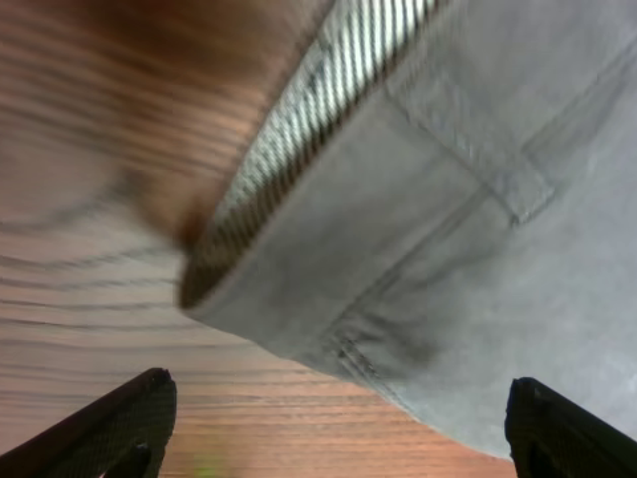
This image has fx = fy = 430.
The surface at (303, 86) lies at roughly 9.4 cm from the camera.
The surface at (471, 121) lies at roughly 10.2 cm from the camera.
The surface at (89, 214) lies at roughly 10.4 cm from the camera.
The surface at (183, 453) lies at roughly 15.8 cm from the camera.
